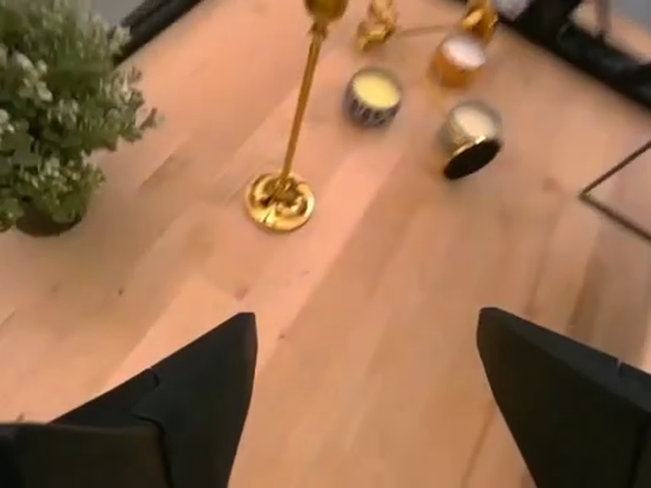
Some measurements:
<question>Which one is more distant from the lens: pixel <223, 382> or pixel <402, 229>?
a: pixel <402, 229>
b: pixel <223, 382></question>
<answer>a</answer>
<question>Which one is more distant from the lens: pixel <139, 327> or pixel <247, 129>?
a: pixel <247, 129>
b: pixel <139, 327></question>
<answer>a</answer>
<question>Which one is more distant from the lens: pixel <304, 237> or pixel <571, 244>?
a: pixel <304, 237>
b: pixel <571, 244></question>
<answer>b</answer>
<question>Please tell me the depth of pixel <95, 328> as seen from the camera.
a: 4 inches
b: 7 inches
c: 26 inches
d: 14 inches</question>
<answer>d</answer>
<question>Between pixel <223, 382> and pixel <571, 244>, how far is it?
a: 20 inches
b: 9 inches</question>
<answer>a</answer>
